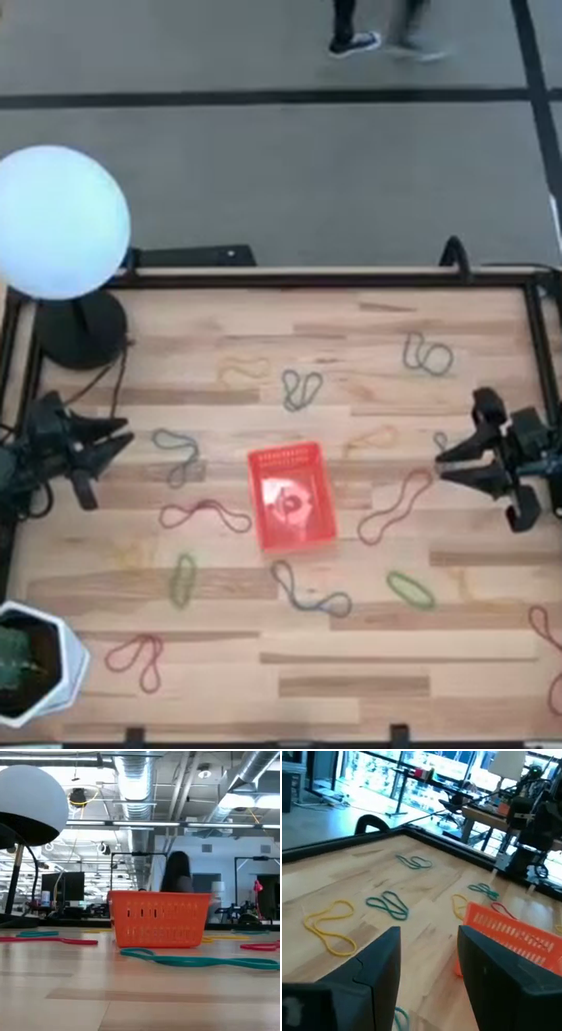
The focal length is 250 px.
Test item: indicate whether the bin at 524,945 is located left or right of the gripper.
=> right
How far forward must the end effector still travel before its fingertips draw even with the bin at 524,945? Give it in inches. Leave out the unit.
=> 9.0
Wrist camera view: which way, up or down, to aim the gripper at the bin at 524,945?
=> down
